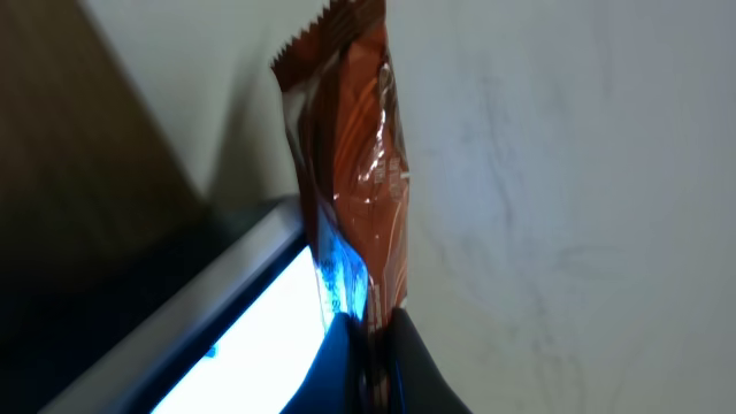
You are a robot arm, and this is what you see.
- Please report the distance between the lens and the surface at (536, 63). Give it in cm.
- Roughly 12.9 cm
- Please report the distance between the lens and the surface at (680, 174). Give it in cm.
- Roughly 13.7 cm
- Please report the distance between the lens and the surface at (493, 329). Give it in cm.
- Roughly 19.4 cm
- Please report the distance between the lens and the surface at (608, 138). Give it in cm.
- Roughly 13.7 cm
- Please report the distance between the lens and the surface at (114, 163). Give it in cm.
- Roughly 14.5 cm
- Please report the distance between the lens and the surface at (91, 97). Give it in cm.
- Roughly 14.2 cm
